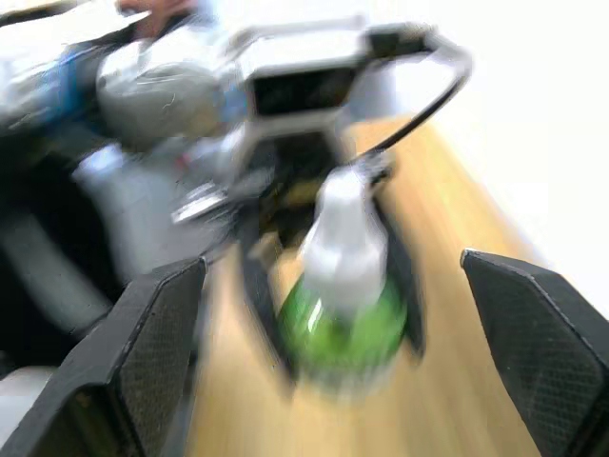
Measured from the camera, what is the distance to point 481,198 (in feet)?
1.344

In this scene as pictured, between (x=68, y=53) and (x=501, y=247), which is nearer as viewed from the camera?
(x=68, y=53)

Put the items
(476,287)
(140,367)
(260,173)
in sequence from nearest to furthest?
(140,367) → (476,287) → (260,173)

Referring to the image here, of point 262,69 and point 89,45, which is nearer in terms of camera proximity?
point 262,69

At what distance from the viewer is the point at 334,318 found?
0.398ft

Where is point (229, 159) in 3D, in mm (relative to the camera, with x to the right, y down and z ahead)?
(-34, -31, 167)

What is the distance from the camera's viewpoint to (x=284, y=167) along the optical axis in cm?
16.3

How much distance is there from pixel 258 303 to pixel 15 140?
225mm

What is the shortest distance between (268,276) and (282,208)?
1.49 inches

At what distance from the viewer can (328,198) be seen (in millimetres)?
102

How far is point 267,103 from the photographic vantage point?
0.144 metres

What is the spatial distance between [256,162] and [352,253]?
7.8 cm

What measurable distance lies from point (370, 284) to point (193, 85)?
16.8 cm

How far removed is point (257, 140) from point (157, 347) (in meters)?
0.109

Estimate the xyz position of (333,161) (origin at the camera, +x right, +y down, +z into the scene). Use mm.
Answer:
(12, -30, 166)

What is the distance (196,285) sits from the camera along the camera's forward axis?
0.094m

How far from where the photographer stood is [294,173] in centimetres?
16.3

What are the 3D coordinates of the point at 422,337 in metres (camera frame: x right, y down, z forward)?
(0.040, 0.038, 0.130)

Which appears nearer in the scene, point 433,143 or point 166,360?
point 166,360

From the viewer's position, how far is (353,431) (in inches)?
9.81

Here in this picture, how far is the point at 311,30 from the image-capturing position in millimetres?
120

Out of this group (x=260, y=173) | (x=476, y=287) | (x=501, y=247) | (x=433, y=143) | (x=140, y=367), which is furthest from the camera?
(x=433, y=143)

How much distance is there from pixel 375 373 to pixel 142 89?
0.203 metres
